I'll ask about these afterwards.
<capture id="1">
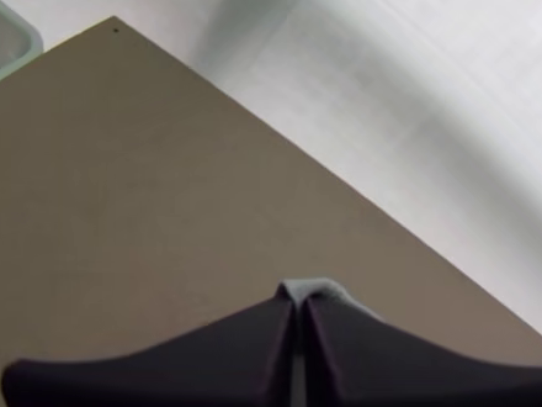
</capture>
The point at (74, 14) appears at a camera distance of 554 millimetres.
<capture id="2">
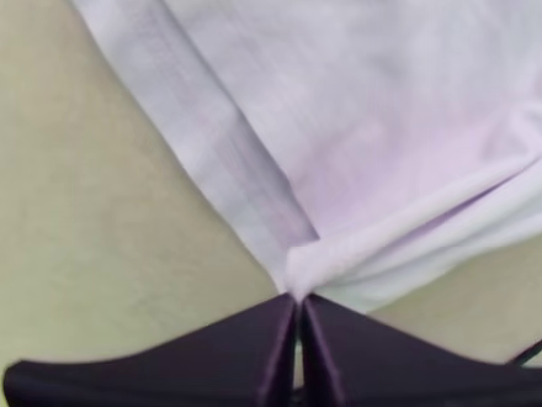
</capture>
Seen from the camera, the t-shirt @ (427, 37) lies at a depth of 125 millimetres.
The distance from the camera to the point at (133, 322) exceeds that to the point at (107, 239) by 25 millimetres.
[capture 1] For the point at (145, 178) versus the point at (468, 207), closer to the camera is the point at (145, 178).
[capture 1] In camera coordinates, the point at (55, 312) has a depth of 261 millimetres.
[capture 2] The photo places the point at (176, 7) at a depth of 107 millimetres.
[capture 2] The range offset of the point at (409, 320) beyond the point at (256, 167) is 68 millimetres.
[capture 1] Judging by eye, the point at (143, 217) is 349 millimetres from the camera.
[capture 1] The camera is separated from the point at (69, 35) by 580 millimetres.
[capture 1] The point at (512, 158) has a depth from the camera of 551 millimetres.
